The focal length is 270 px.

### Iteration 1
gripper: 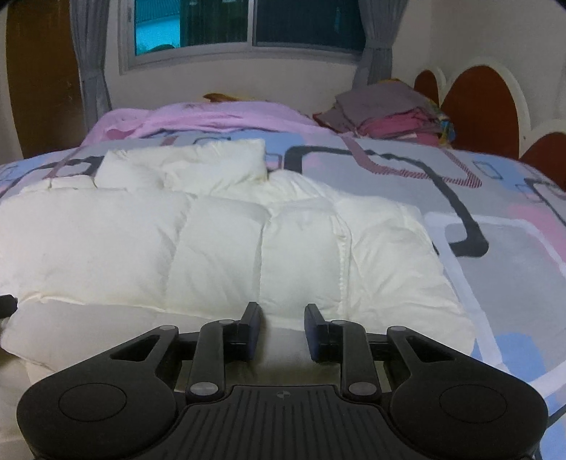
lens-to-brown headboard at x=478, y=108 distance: 99 cm
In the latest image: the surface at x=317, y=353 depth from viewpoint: 9 cm
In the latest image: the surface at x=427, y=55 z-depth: 141 cm

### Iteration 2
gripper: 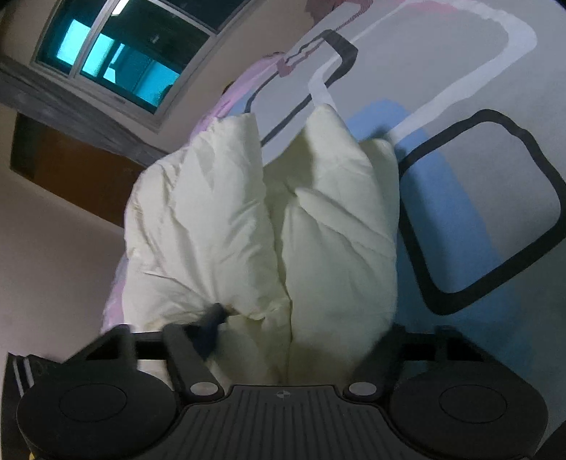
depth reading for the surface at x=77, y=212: 221 cm
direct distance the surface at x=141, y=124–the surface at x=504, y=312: 232 cm
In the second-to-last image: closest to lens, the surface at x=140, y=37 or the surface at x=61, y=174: the surface at x=61, y=174
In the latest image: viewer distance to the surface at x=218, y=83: 173 cm
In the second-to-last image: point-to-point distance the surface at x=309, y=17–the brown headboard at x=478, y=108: 117 cm
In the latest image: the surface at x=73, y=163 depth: 183 cm
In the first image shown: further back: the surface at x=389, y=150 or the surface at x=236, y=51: the surface at x=236, y=51
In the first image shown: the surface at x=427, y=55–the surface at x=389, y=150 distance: 166 cm
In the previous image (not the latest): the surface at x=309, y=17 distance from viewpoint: 135 cm
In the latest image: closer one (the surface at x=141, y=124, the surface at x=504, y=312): the surface at x=504, y=312
